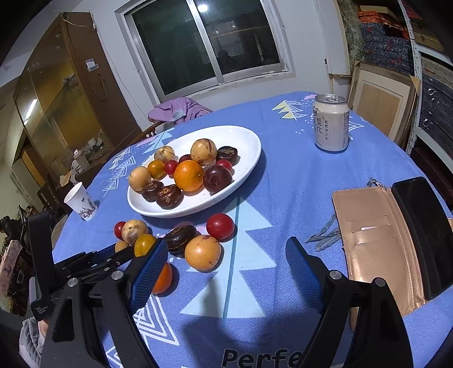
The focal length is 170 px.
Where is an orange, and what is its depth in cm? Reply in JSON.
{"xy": [187, 175], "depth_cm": 24.7}
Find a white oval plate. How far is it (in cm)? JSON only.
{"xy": [233, 136], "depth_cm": 34.5}
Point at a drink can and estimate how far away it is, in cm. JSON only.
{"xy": [331, 110], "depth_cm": 20.6}
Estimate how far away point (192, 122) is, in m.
0.540
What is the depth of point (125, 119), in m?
1.171
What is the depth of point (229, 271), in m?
0.172
